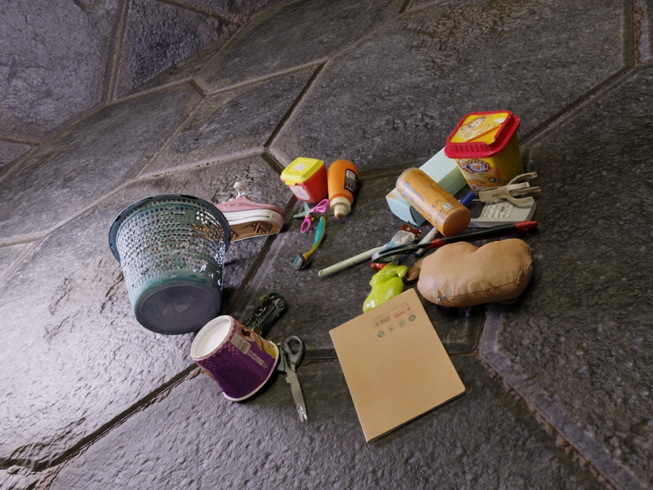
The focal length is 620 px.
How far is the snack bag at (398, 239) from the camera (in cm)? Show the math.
Opposite edges: (414, 227), (376, 271)
Real size: about 10.0 cm
Size in the image = sqrt((414 - 376)^2 + (271 - 227)^2) = 58 px
Distance = focal length * real size / size in the image = 620 * 10.0 / 58 = 106.9 cm
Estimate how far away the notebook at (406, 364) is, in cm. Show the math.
Opposite edges: (362, 313), (416, 418)
Real size: about 16.8 cm
Size in the image = sqrt((416 - 362)^2 + (418 - 313)^2) = 118 px
Distance = focal length * real size / size in the image = 620 * 16.8 / 118 = 88.3 cm
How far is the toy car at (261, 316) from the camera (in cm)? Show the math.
Opposite edges: (282, 295), (251, 330)
Real size: about 8.0 cm
Size in the image = sqrt((282 - 251)^2 + (330 - 295)^2) = 47 px
Distance = focal length * real size / size in the image = 620 * 8.0 / 47 = 105.5 cm
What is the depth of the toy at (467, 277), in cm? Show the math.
Opposite edges: (417, 277), (532, 268)
Real size: about 17.4 cm
Size in the image = sqrt((532 - 417)^2 + (277 - 268)^2) = 115 px
Distance = focal length * real size / size in the image = 620 * 17.4 / 115 = 93.8 cm
